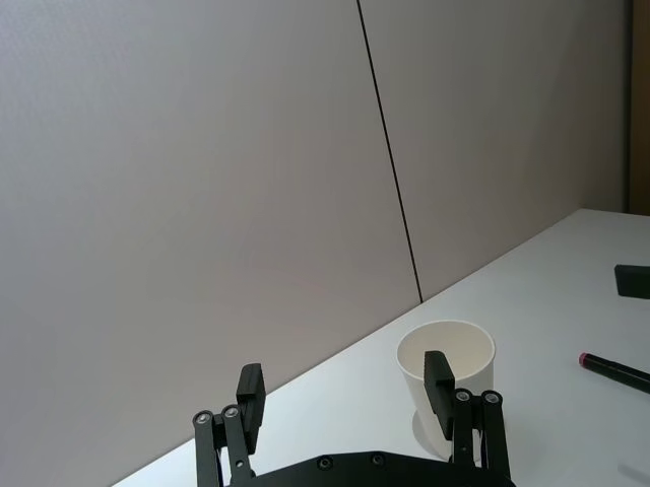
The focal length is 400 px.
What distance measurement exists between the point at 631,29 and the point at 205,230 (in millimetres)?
831

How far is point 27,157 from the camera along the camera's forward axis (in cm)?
35.6

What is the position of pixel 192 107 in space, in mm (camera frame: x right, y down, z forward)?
(-140, -136, 415)

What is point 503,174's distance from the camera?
665 mm

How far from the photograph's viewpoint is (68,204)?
1.243ft

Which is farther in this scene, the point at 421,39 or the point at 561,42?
the point at 561,42

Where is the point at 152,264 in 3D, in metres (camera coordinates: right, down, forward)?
(-0.187, 0.029, 0.428)

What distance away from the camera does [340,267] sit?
0.549 m

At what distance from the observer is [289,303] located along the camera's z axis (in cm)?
52.2

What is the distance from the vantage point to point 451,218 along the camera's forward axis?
633 millimetres

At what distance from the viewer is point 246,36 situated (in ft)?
1.400

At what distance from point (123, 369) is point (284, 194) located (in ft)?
0.876

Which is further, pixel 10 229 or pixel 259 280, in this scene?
pixel 259 280

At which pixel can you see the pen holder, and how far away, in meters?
[416,403], 0.356 meters

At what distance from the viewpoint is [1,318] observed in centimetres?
37.0

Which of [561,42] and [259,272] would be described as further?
[561,42]

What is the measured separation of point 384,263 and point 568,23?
1.645ft

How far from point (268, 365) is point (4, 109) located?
1.278ft
